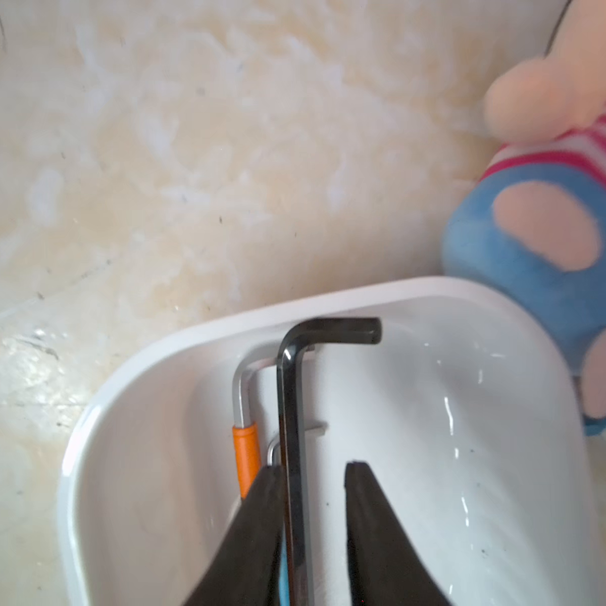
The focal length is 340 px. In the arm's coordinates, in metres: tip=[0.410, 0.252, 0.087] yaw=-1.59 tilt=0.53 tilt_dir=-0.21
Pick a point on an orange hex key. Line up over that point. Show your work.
Orange hex key: at (245, 451)
Where the gripper would land: (302, 425)
Error right in the image ≈ -0.027 m
Error up in the image ≈ -0.008 m
Image right, in the arm's axes = (cos(yaw), sin(yaw)) = (cos(-1.59), sin(-1.59)) = (-0.019, -1.000)
Image up, in the arm's axes = (-sin(yaw), cos(yaw)) = (1.000, -0.019)
Move = error right · image right + error up · image up = -0.027 · (-0.019, -1.000) + (-0.008) · (1.000, -0.019) = (-0.007, 0.027) m
Target = tip + move = (0.410, 0.252) + (-0.007, 0.027) = (0.403, 0.279) m
Length of the move = √((-0.007)² + 0.027²) = 0.028 m
Already lined up (within 0.02 m)? 0.028 ≥ 0.02, so no
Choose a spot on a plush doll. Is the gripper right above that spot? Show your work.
Plush doll: at (584, 235)
Where the gripper would land: (302, 425)
Error right in the image ≈ 0.080 m
Error up in the image ≈ 0.070 m
Image right, in the arm's axes = (cos(yaw), sin(yaw)) = (cos(-1.59), sin(-1.59)) = (-0.019, -1.000)
Image up, in the arm's axes = (-sin(yaw), cos(yaw)) = (1.000, -0.019)
Move = error right · image right + error up · image up = 0.080 · (-0.019, -1.000) + 0.070 · (1.000, -0.019) = (0.068, -0.081) m
Target = tip + move = (0.410, 0.252) + (0.068, -0.081) = (0.478, 0.171) m
Length of the move = √(0.068² + (-0.081)²) = 0.106 m
Lined up (within 0.02 m)? 0.106 ≥ 0.02, so no
